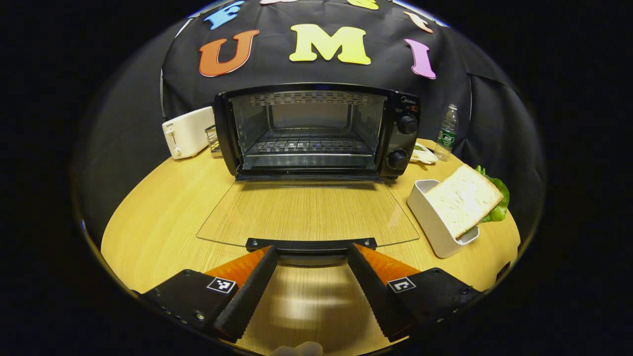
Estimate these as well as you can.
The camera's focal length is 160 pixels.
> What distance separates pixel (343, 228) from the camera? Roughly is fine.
0.20 m
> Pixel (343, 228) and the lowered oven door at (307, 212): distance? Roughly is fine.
0.06 m
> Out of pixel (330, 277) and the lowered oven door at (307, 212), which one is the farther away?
the lowered oven door at (307, 212)
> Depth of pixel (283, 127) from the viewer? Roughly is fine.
0.40 m
